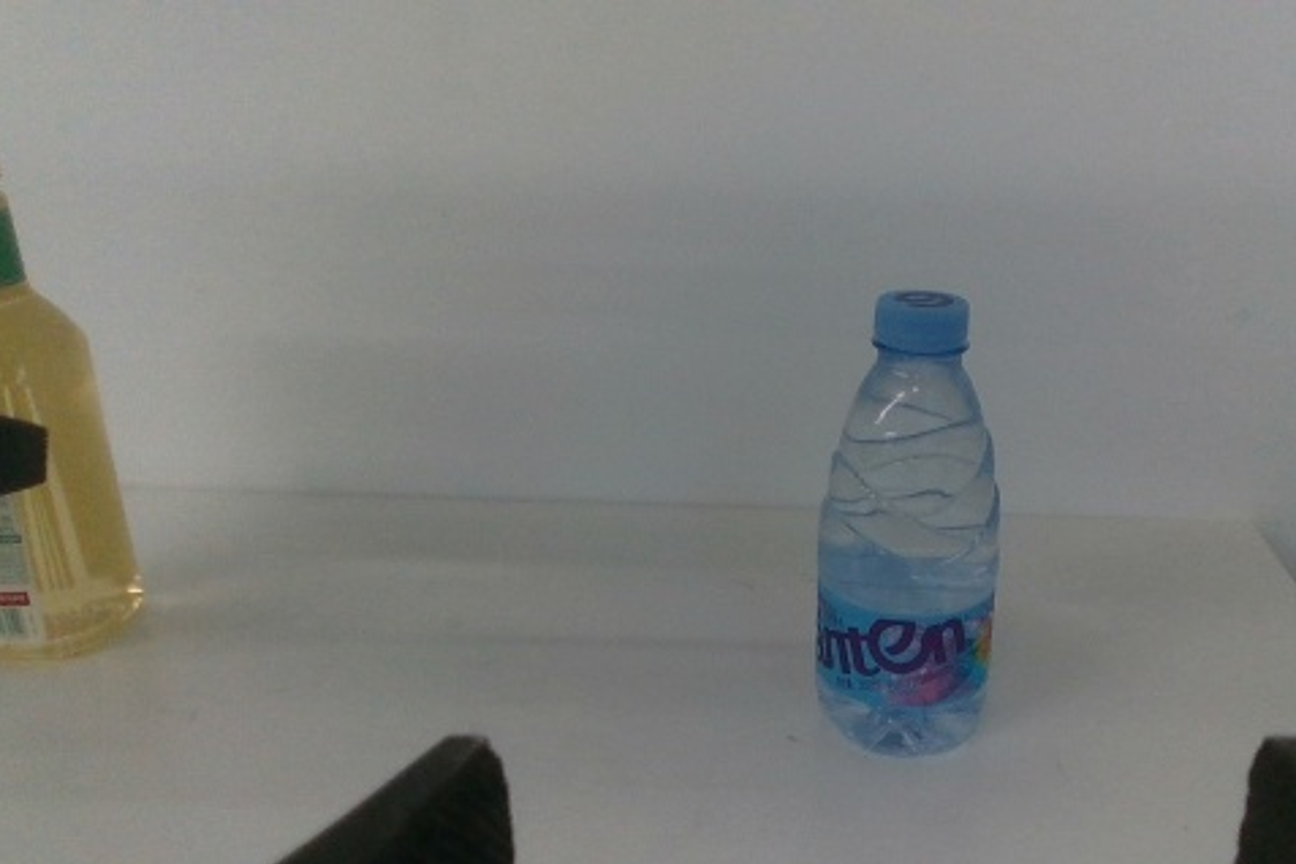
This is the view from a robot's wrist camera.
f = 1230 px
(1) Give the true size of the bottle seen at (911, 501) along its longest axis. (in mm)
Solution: Somewhere around 169 millimeters.
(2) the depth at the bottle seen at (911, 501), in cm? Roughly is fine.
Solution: It's about 43 centimeters away.
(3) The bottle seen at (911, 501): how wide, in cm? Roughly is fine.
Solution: I'd estimate 6 centimeters.
